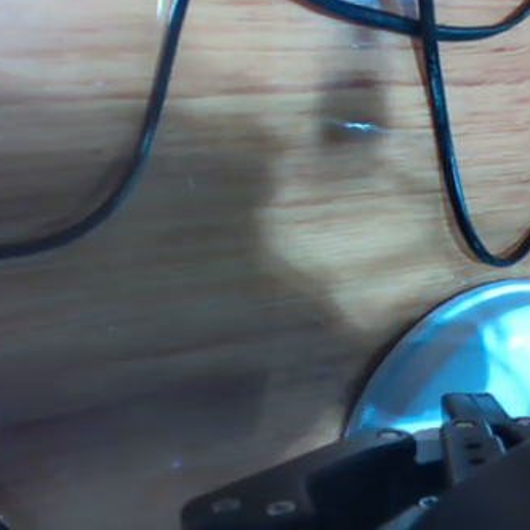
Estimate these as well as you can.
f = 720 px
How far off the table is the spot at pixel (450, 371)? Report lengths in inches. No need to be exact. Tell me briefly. Measured up from the table, the spot at pixel (450, 371) is at 1 inch.
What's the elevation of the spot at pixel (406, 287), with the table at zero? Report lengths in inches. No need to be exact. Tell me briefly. The spot at pixel (406, 287) is 0 inches above the table.
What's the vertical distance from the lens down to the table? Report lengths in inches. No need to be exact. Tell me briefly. The lens's height over the table is 8 inches.
